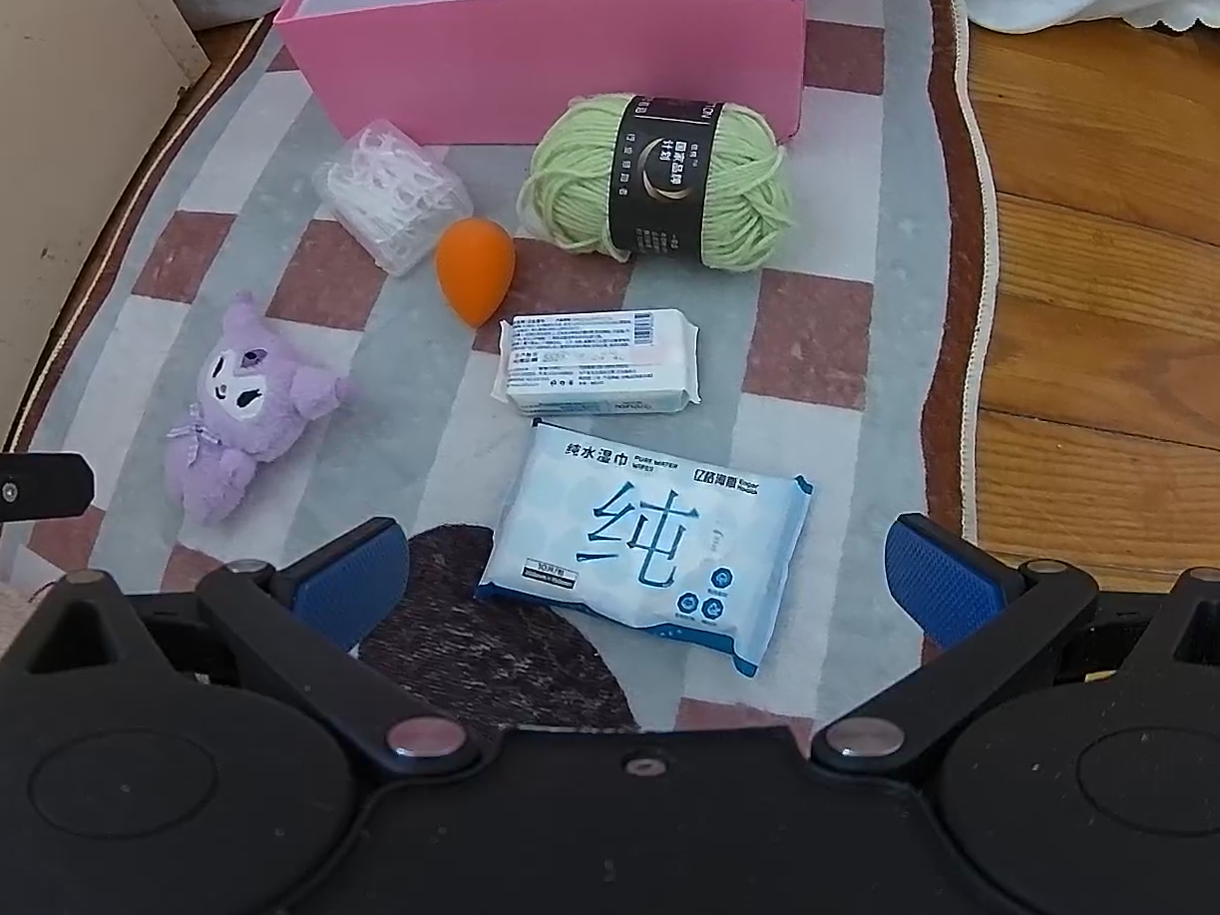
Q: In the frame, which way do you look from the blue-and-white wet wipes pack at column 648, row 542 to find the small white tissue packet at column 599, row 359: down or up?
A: up
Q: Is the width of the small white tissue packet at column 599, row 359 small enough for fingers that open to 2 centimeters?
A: no
